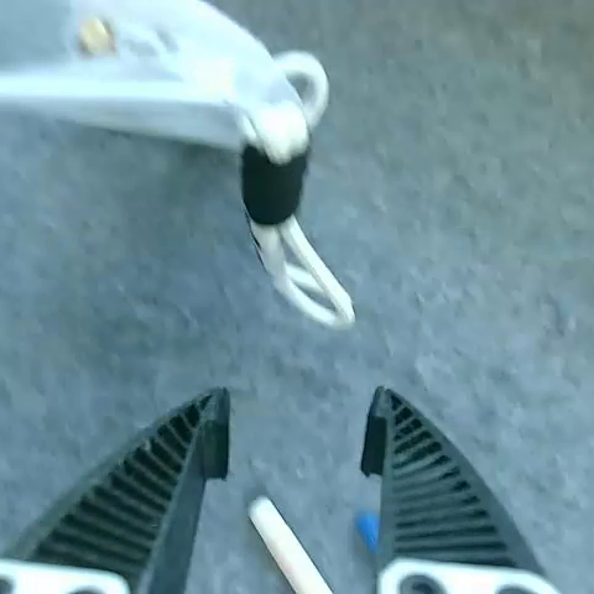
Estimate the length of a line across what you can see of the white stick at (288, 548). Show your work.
True size ~ 1.3 cm
Opposite edges: (274, 558), (300, 542)
Size in pixels = sqrt((300 - 274)**2 + (558 - 542)**2) = 31 px
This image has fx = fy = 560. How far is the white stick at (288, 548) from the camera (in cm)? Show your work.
Depth = focal length * true size / size in pixels = 560 * 1.3 / 31 = 23.5 cm
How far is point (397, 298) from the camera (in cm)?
27.6
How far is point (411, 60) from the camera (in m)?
0.332
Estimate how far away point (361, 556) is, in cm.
23.5
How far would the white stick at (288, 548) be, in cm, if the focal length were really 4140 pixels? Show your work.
Depth = focal length * true size / size in pixels = 4140 * 1.3 / 31 = 173.6 cm
